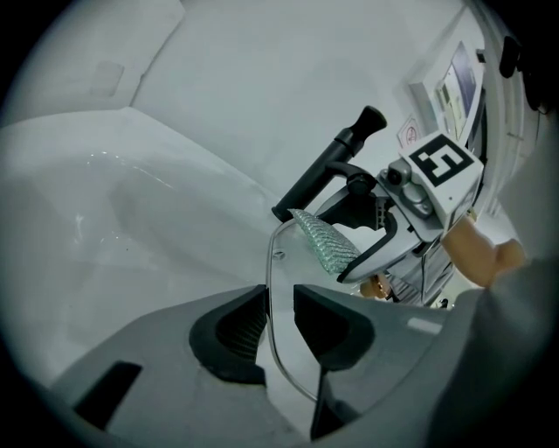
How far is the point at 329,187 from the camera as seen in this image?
1.036 ft

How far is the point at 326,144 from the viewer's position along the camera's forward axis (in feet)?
0.862

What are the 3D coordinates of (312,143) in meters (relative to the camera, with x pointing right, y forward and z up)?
(0.070, 0.257, 0.166)

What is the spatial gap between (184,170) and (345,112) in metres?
0.336

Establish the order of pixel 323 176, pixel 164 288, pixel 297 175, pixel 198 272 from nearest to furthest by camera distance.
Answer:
pixel 164 288
pixel 198 272
pixel 323 176
pixel 297 175

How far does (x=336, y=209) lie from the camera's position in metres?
0.171

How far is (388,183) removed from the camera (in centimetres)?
12.8

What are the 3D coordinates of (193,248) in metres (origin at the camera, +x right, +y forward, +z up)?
(-0.088, 0.119, -0.027)

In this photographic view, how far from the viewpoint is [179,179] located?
0.136 metres

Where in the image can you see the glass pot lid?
(281, 262)

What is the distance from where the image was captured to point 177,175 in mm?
137

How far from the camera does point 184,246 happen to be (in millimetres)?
114

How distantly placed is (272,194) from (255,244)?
0.428 ft

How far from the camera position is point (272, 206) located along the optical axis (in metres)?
0.236

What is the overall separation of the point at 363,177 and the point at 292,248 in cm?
13.9

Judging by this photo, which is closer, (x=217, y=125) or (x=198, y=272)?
(x=198, y=272)

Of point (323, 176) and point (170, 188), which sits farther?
point (323, 176)

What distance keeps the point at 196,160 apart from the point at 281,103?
0.190m
